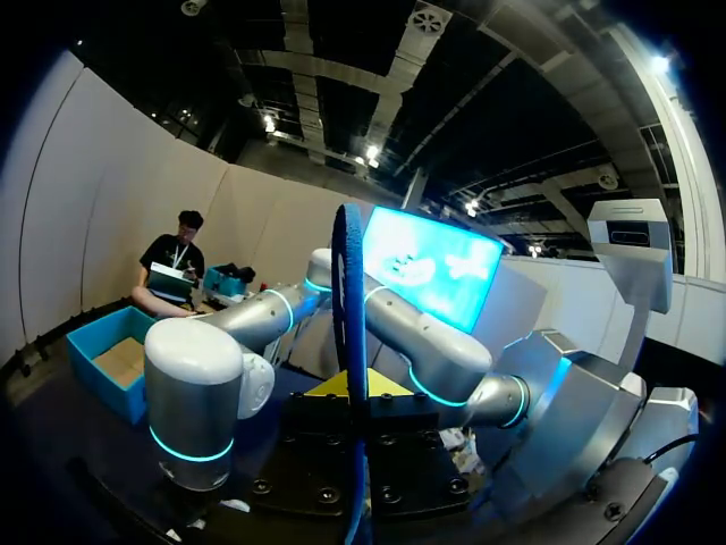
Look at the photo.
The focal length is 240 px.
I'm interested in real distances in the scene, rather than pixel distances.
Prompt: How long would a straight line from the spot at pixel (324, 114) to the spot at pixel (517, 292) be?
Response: I get 565.3cm.

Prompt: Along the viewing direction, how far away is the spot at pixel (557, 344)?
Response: I'd estimate 37.1cm.

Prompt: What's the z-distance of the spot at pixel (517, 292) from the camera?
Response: The spot at pixel (517, 292) sits about 214.2cm away.

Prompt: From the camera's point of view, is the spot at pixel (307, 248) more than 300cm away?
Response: no

